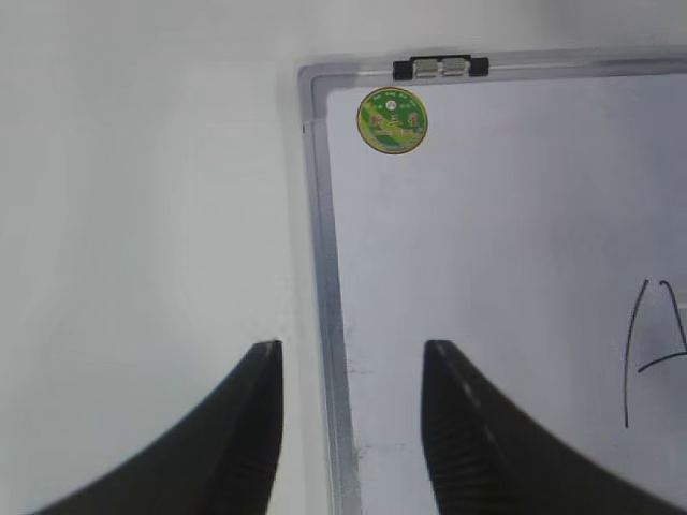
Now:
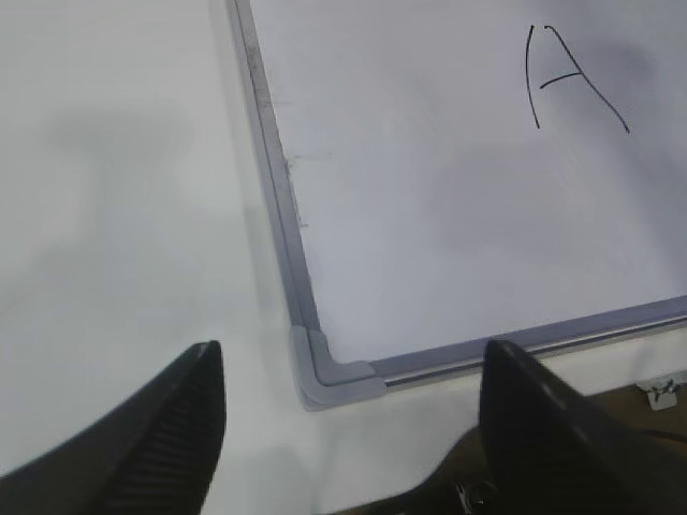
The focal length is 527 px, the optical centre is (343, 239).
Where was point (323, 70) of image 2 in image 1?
[405, 330]
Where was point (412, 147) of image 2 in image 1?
hidden
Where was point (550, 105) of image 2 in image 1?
[645, 393]
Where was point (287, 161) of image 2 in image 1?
[357, 451]
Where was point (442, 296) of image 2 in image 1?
out of view
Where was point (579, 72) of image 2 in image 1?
[685, 352]
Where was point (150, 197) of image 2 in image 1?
hidden
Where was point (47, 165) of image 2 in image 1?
[115, 441]
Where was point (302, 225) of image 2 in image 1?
out of view
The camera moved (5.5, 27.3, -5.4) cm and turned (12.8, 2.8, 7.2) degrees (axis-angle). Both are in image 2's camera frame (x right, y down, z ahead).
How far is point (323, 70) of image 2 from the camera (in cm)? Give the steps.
Same point in image 1: (405, 330)
Lens distortion: small
Without the rotation = (405, 330) rotated by (-12.8, -2.8, -7.2) degrees = (401, 450)
Disparity in y = 450 - 70 = 380 px
Pixels from centre = 450 - 239 = 211 px
Depth = (focal length * move down - pixels from centre * move ahead) / disparity = (527 * 27.3 - 211 * (-5.4)) / 380 = (14387.1 - (-1139.4)) / 380 = 15526.5 / 380 = 40.9 cm
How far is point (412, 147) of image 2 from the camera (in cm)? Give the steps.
Same point in image 1: hidden, so can't triangulate
Estimated depth: about 38.7 cm
